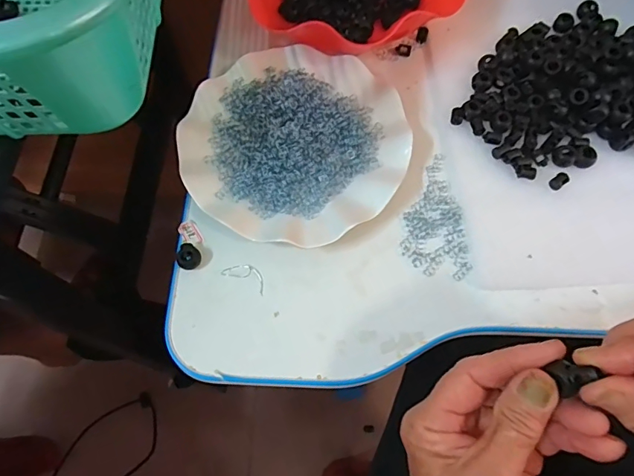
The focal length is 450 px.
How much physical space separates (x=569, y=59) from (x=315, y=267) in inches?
11.25

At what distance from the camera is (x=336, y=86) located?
1.287ft

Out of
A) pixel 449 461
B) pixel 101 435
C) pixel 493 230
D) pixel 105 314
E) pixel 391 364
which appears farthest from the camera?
pixel 101 435

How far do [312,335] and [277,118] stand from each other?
17.6cm

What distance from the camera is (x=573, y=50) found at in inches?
15.56

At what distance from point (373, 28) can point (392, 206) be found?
189mm

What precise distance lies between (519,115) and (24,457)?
972mm

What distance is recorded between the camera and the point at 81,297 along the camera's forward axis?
0.436m

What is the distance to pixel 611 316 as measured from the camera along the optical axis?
0.325 meters

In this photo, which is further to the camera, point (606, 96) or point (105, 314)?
point (105, 314)

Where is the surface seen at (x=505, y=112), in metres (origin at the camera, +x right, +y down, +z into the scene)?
(0.157, -0.104, 0.372)

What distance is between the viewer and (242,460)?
0.899 metres

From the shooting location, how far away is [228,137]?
1.225 ft

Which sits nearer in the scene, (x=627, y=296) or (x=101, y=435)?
(x=627, y=296)

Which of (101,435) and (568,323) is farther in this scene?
(101,435)

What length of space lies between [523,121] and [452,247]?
12.5 cm

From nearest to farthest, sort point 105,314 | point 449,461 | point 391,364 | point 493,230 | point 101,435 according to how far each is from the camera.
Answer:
point 449,461
point 391,364
point 493,230
point 105,314
point 101,435

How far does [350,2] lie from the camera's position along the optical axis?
437mm

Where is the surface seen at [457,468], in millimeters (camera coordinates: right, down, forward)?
(69, 113, 220)

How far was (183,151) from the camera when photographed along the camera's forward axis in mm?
360

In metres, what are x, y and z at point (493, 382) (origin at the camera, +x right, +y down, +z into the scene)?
(0.091, 0.075, 0.231)

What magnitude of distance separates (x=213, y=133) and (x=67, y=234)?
0.186 m

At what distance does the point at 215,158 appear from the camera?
36.6 centimetres
